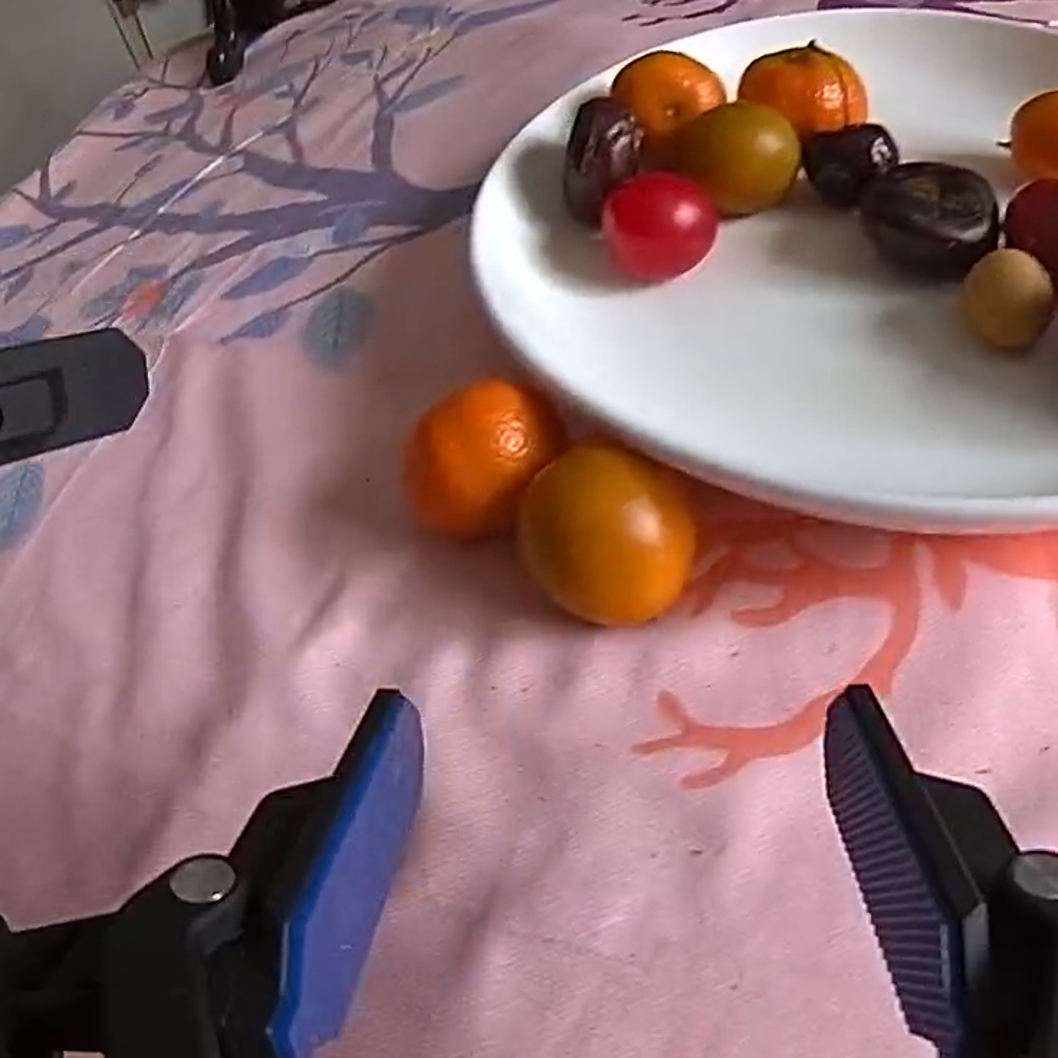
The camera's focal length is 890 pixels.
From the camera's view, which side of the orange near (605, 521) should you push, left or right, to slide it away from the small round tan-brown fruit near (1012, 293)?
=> right
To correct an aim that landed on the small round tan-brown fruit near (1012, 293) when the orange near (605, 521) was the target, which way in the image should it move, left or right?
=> left
